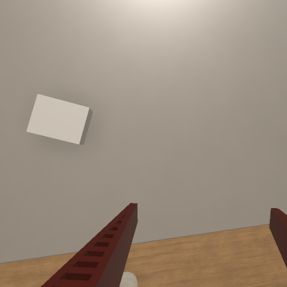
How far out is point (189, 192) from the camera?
0.473 metres

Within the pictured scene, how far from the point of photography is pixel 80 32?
0.461 m

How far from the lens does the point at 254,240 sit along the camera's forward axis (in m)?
1.214

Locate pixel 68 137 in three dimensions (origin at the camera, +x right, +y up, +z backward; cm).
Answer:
(-10.4, 0.8, -40.7)

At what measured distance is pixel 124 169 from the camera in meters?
0.465

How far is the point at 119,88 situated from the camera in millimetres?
465

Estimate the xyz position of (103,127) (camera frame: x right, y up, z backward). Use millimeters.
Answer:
(-63, 27, -463)

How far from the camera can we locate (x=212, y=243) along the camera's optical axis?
1.199 metres

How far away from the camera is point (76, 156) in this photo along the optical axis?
0.459 m

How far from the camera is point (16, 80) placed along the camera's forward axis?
1.487 ft

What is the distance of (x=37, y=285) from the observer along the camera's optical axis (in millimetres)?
1143

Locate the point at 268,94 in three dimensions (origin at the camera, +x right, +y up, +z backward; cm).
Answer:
(22.7, 8.9, -48.6)
